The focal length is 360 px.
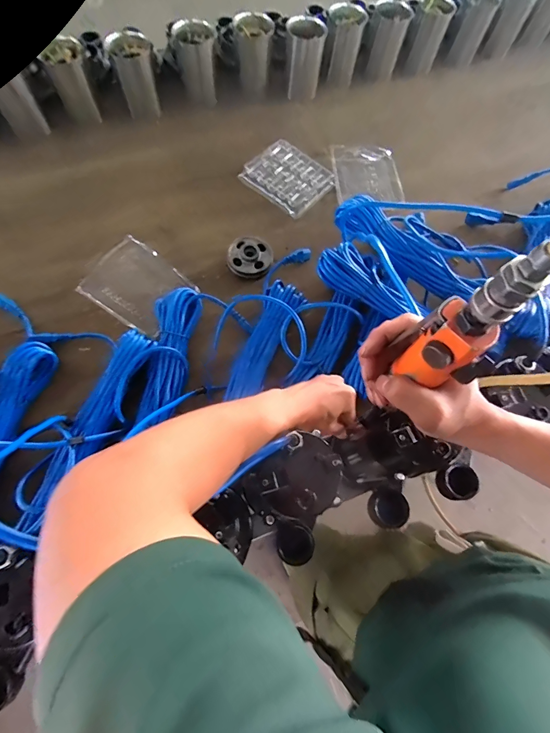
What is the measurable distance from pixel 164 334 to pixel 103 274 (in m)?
0.185

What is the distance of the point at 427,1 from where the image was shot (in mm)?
935

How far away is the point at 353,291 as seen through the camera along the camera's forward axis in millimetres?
612

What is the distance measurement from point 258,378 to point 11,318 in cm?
47.5

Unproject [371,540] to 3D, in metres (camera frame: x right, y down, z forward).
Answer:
(0.158, 0.285, 0.587)

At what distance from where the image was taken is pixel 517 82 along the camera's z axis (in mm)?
1105

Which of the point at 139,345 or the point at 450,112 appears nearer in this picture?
the point at 139,345

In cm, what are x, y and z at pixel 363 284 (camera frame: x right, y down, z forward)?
(14.9, -13.9, 60.7)

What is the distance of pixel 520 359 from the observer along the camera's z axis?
40.0 centimetres

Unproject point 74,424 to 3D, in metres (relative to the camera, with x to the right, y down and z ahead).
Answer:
(-0.308, 0.089, 0.549)

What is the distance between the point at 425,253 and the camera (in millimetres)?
649

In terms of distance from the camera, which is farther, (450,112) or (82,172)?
(450,112)

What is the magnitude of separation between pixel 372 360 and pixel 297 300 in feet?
1.222

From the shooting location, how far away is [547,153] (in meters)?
0.884

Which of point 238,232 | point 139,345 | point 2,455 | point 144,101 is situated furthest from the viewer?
point 144,101

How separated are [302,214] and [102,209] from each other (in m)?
0.430

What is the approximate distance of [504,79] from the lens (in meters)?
1.080

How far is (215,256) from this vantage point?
0.733 m

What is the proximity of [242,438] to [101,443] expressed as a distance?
0.322m

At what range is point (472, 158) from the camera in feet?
3.005

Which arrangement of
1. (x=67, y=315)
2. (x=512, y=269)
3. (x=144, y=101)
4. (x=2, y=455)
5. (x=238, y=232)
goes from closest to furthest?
(x=512, y=269), (x=2, y=455), (x=67, y=315), (x=238, y=232), (x=144, y=101)

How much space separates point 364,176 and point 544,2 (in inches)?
31.37
